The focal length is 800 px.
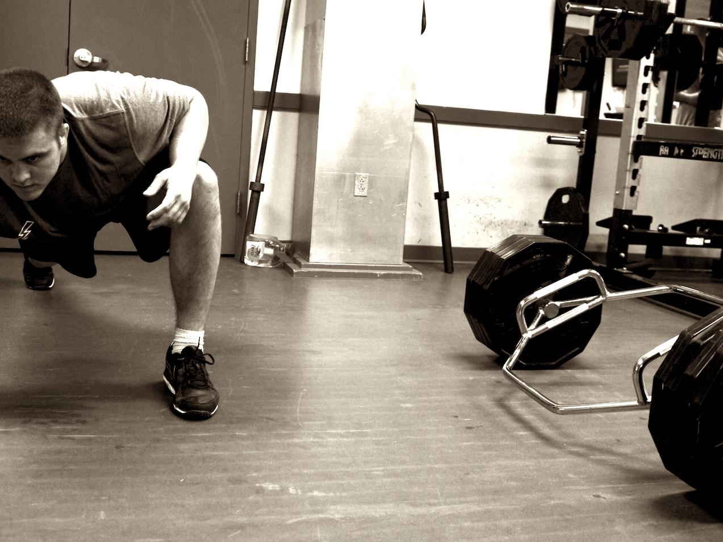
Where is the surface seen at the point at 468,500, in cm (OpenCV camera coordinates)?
(19, 42, 148)

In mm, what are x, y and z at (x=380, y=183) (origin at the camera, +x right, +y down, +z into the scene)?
(90, -429, 3911)

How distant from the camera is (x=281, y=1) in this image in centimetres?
404

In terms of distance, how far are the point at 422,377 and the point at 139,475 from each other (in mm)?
977

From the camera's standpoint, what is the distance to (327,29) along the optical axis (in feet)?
12.1

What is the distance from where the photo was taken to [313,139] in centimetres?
386

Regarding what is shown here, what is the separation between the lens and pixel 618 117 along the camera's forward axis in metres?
4.57

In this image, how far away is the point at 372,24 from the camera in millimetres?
3755

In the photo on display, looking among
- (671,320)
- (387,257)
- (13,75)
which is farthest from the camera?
(387,257)

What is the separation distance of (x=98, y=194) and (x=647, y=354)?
1.23m

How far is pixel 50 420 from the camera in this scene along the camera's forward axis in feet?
5.59

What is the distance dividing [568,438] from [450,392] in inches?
14.4

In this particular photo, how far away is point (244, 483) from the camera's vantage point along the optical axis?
1466mm

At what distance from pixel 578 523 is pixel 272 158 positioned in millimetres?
3032

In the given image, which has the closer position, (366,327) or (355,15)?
(366,327)

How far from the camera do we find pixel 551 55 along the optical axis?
178 inches

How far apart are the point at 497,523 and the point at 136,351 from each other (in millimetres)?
1269

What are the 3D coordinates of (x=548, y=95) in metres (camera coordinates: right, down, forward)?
(1.05, -0.98, 4.55)

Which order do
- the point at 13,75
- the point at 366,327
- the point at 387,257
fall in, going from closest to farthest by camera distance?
the point at 13,75
the point at 366,327
the point at 387,257

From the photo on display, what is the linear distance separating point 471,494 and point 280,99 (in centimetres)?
296

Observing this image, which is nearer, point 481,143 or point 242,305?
point 242,305

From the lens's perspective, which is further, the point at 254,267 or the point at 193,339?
the point at 254,267

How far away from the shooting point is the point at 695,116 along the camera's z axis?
16.6 feet
